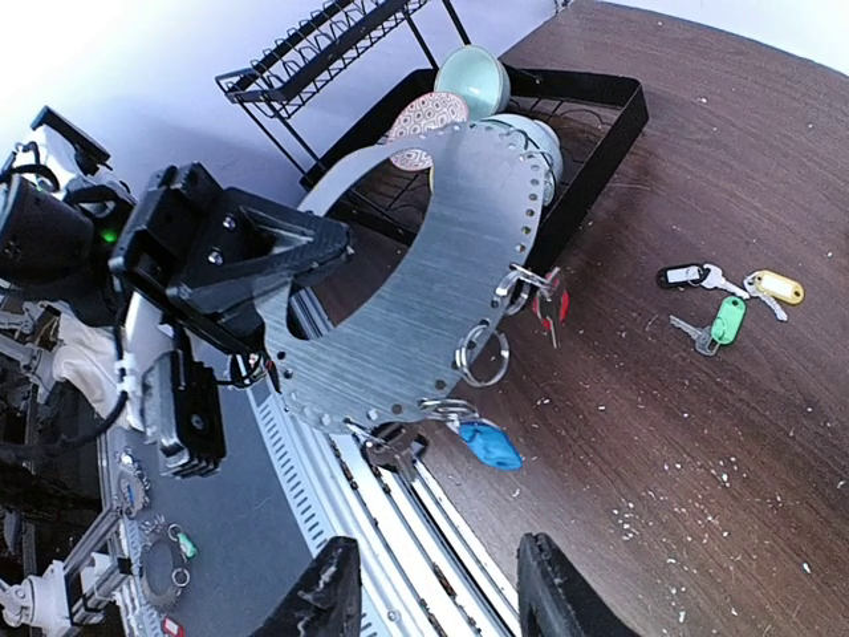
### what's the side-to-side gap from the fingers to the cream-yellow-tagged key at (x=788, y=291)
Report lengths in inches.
12.3 in right

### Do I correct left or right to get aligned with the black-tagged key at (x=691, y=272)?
right

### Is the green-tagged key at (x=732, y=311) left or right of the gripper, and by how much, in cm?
25.9 cm right

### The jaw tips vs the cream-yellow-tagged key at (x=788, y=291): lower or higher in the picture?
lower

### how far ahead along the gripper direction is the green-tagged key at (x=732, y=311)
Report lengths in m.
0.241 m

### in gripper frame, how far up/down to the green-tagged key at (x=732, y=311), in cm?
4.0 cm down

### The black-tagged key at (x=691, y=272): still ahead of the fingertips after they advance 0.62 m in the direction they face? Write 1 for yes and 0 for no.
0

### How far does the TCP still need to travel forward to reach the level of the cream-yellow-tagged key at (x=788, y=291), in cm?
22.9 cm

